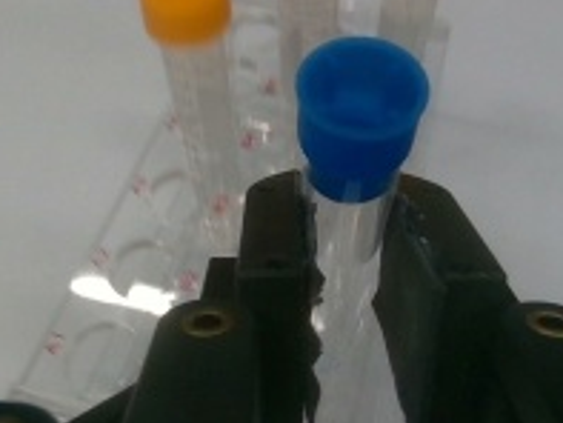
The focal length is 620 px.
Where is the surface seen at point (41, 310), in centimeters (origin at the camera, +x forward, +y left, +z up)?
(22.6, 8.7, -3.6)

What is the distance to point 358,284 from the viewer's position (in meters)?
0.10

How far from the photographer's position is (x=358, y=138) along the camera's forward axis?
0.06 m

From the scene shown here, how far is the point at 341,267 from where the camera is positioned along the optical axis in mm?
91

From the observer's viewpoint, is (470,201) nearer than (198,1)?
No

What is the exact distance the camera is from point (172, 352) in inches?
2.64

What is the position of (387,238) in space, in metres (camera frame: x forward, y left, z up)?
(0.093, -0.016, -0.004)

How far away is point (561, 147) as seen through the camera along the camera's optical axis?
272 mm

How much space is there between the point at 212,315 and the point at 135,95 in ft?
0.76

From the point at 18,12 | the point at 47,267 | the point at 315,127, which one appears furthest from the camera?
the point at 18,12

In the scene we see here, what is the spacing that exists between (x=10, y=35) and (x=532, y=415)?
317mm

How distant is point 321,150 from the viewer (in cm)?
6.6

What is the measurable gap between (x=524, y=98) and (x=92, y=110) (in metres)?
0.20

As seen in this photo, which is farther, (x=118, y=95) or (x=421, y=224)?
(x=118, y=95)

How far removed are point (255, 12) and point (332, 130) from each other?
168 millimetres

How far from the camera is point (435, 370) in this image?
78mm

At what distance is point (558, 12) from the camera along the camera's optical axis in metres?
0.32

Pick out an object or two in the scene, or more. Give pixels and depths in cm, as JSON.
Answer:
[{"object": "blue-capped tube", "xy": [358, 144], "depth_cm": 6.3}]
